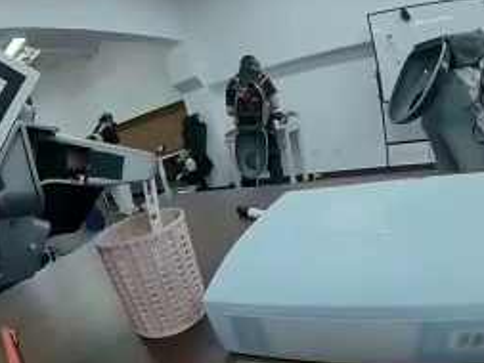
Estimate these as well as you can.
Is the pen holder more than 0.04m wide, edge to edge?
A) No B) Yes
B
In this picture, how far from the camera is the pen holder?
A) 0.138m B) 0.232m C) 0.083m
B
